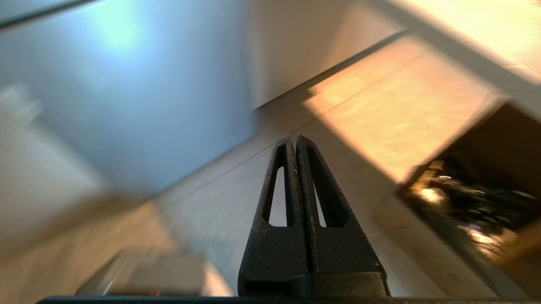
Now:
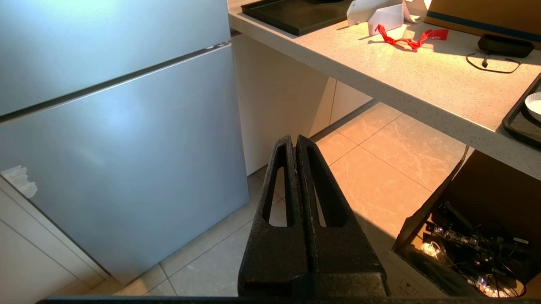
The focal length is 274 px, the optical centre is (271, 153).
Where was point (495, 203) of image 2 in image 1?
[506, 156]
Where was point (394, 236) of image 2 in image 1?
[398, 181]
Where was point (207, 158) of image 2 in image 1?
[215, 88]
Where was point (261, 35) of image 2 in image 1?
out of view
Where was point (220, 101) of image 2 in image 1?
[231, 25]
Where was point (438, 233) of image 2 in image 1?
[441, 180]
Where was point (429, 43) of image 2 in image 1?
out of view
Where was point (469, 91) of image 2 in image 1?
[524, 32]
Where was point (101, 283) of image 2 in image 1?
[112, 203]
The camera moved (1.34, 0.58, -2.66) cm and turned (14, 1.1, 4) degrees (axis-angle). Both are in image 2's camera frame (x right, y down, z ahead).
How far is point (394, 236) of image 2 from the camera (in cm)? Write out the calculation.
Same point in image 1: (398, 181)
Lens distortion: small
With the camera's turn undone = (398, 181) rotated by (-14, -1.1, -4) degrees = (402, 242)
Disparity in x = 402 - 394 = 8 px, too small to triangulate
Depth ≈ 115.7 cm
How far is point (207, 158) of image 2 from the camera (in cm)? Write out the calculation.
Same point in image 1: (215, 88)
Lens distortion: small
With the camera's turn undone = (215, 88) rotated by (-14, -1.1, -4) degrees = (209, 160)
Disparity in x = 209 - 207 = 2 px, too small to triangulate
Depth ≈ 95.2 cm
